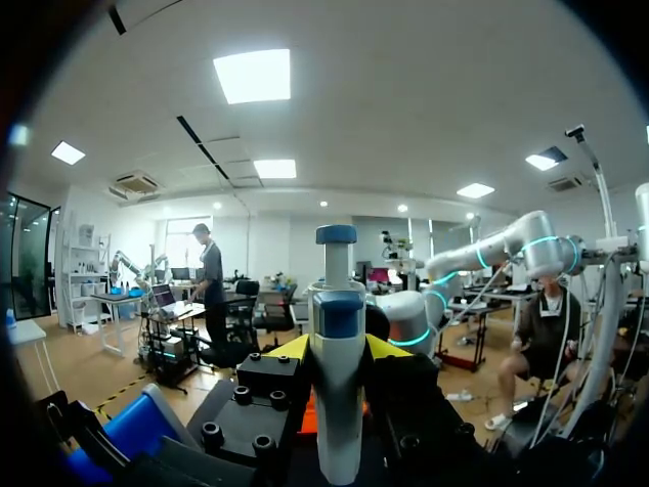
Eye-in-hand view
Query: Tell me the distance between the camera and the surface at (361, 227). Answer in m.
Result: Its depth is about 5.61m.
Query: Give the depth of the surface at (492, 330) relative to the camera. Answer in m.
Result: Its depth is about 2.71m.
Query: Give me the range from the camera to the surface at (196, 390). Answer in m.
Result: About 1.44m from the camera.
Query: Give the depth of the surface at (211, 148) relative to the camera. Answer in m.
Result: 2.30m.
Query: When you look at this photo, can you tell me which of the two, the surface at (200, 132) or the surface at (376, 91), is positioned farther away from the camera that took it?
Result: Looks like the surface at (200, 132).
Query: what is distance of the surface at (331, 71) to the camera
Answer in m.
Result: The camera is 1.31m from the surface at (331, 71).
